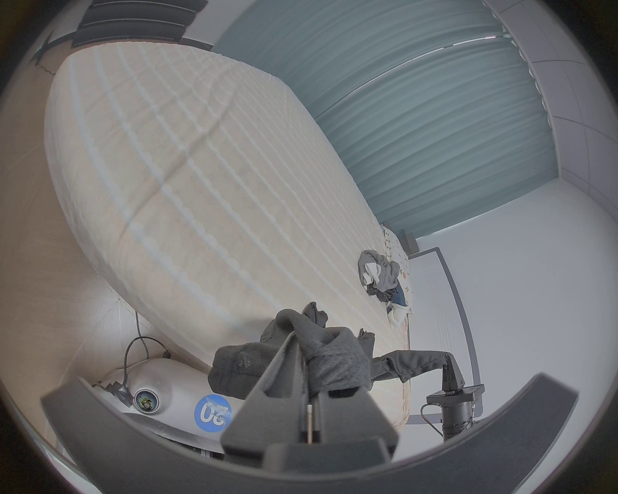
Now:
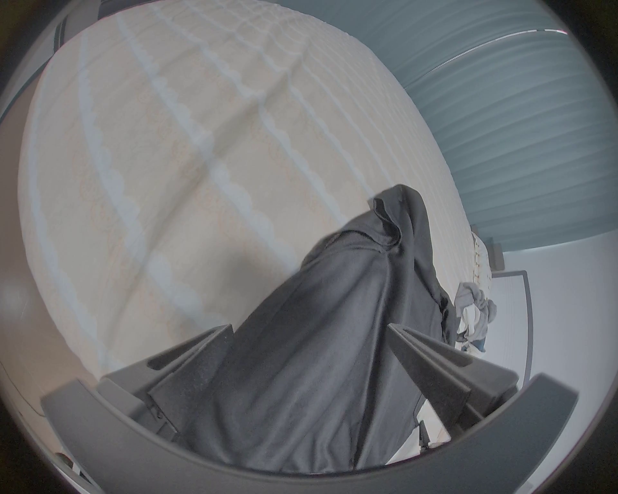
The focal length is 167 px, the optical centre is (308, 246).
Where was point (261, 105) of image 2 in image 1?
[207, 136]
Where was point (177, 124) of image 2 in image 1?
[172, 140]
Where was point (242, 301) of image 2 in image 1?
[198, 206]
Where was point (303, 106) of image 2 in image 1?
[226, 136]
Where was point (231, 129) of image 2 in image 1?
[195, 145]
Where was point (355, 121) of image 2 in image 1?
[257, 144]
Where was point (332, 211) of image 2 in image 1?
[239, 183]
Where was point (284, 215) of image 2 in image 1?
[216, 180]
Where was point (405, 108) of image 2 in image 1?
[307, 133]
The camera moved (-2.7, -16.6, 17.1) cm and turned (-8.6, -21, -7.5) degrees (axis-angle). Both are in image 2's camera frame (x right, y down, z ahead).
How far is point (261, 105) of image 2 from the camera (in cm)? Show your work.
Match in image 1: (207, 136)
Lens distortion: too large to triangulate
Estimated depth ≈ 13.8 cm
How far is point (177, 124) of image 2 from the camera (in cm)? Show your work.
Match in image 1: (172, 140)
Lens distortion: too large to triangulate
Estimated depth ≈ 9.4 cm
